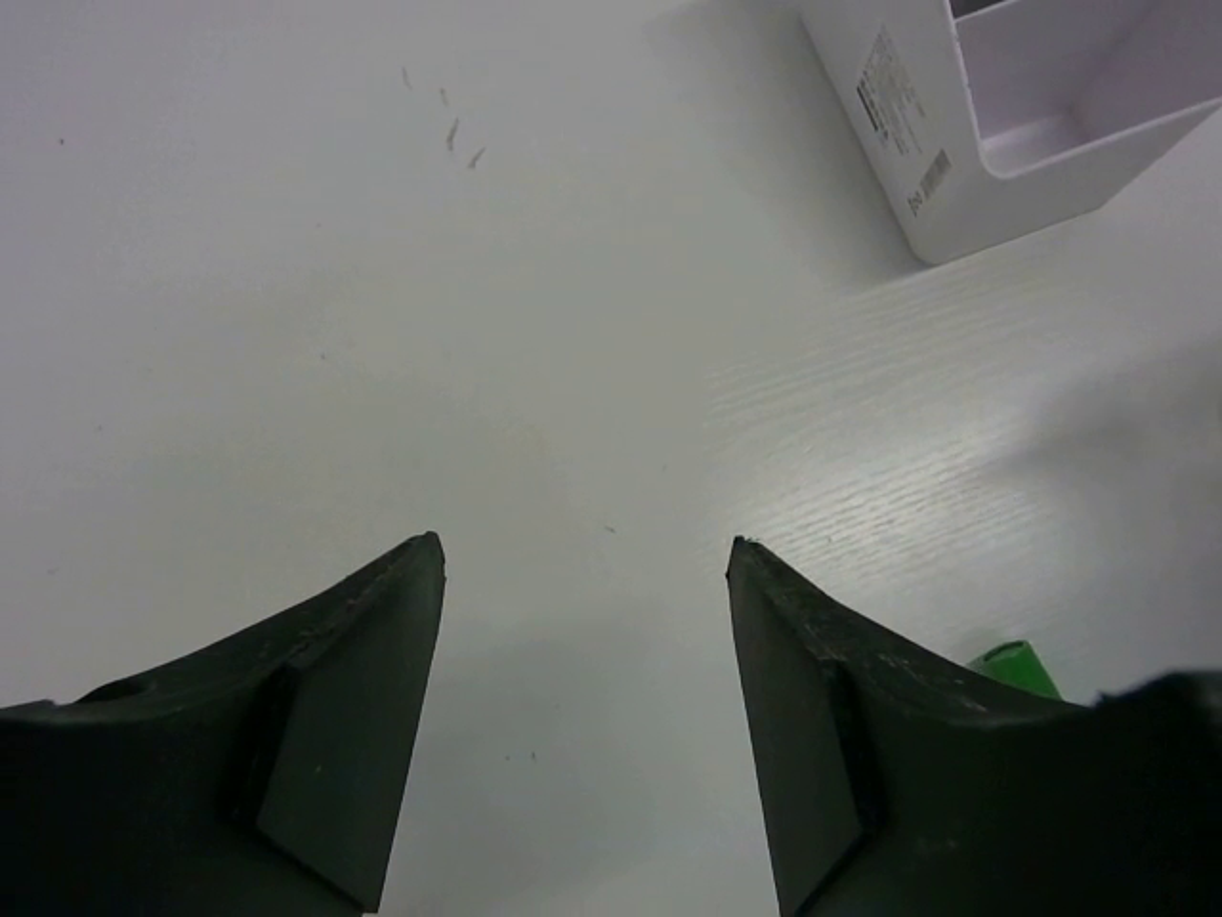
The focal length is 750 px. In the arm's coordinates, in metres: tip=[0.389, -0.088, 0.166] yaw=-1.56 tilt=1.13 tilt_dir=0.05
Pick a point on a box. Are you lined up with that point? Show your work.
Box: pixel (1003, 115)
Where the gripper would land if it went straight down: (633, 605)
Gap right in the image ≈ 0.159 m
Gap up in the image ≈ 0.196 m
Image right, in the arm's axes = (cos(yaw), sin(yaw)) = (cos(-1.56), sin(-1.56)) = (0.011, -1.000)
Image up, in the arm's axes = (-sin(yaw), cos(yaw)) = (1.000, 0.011)
Move = gap right × image right + gap up × image up = 0.159 × (0.011, -1.000) + 0.196 × (1.000, 0.011) = (0.198, -0.157) m
Target = tip + move = (0.389, -0.088) + (0.198, -0.157) = (0.587, -0.245) m
Distance to move = √(0.198² + (-0.157)²) = 0.253 m
Lined up (within 0.02 m)? 0.253 ≥ 0.02, so no
